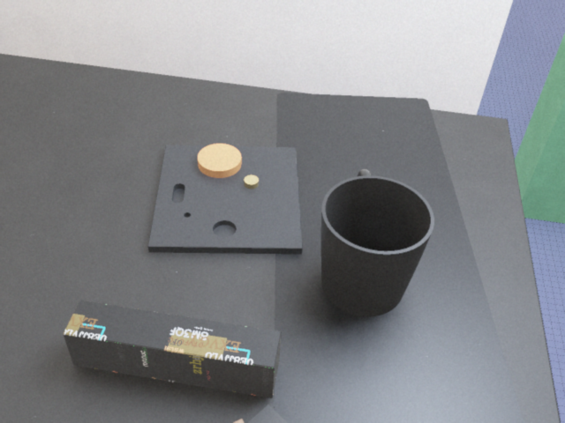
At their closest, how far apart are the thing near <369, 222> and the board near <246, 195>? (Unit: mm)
About 27 mm
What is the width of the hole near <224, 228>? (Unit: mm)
About 24 mm
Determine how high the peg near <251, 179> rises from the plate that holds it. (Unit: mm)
About 7 mm
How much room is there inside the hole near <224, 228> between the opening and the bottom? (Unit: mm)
About 7 mm
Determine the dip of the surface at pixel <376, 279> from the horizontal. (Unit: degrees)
About 85 deg
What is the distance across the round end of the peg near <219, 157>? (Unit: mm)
About 48 mm
